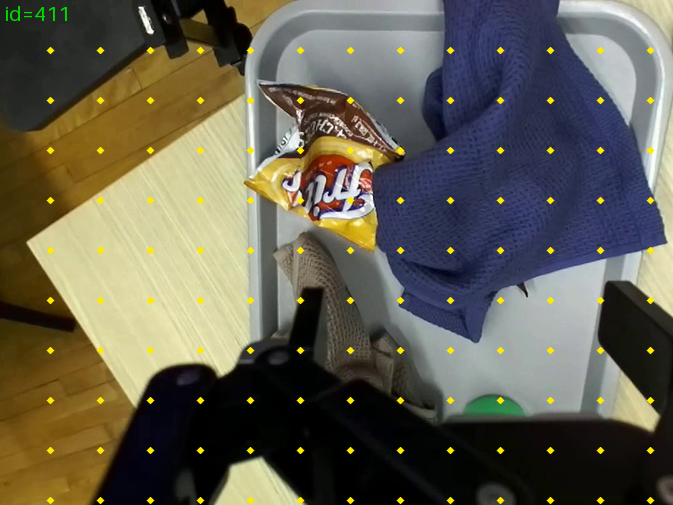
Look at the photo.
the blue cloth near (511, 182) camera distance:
0.329 meters
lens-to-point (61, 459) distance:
1.676 meters
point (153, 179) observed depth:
0.469 meters
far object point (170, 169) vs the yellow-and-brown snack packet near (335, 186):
point (170, 169)
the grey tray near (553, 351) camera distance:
0.405 meters
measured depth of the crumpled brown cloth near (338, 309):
0.391 meters
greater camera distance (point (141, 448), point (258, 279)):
point (258, 279)
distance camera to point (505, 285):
0.371 meters
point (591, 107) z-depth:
0.343 meters
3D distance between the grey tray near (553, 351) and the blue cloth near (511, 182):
0.160 meters
